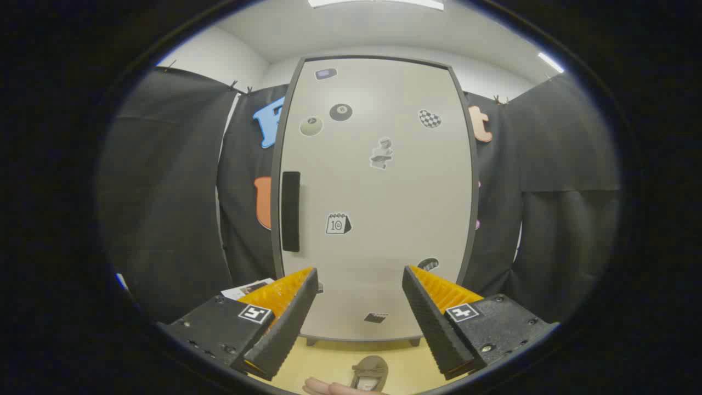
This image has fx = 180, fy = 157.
Query: How far is the surface at (310, 82) from me, looking through this camera? Roughly is fine. Don't use digits.
Result: Eleven inches.
Query: If I'm looking through this camera, how far away is the closed shoe cabinet door located at (378, 208)? Roughly is fine. Don't use digits.
Result: Twelve inches.
Query: In three-dimensional space, how far apart are the surface at (205, 163) and the surface at (328, 237)? Roughly is fine. Don't use digits.
Result: Forty-six inches.
Query: what's the real distance the surface at (373, 308) to the closed shoe cabinet door located at (378, 208)
Roughly is fine. Don't use digits.
Result: Ten inches.
Query: Figure out whether the surface at (205, 163) or the surface at (334, 177) is nearer the camera.
Result: The surface at (334, 177).
Query: Is the surface at (432, 131) nearer to the camera than the surface at (373, 308), or the other way round?
Result: The surface at (432, 131).
Query: How far is the surface at (432, 131) to the surface at (310, 82)? Roughly is fine. Don't use digits.
Result: Eleven inches.
Query: What depth would a depth sensor at the camera report for the surface at (322, 251)? Roughly is fine. Don't use digits.
Result: Thirteen inches.
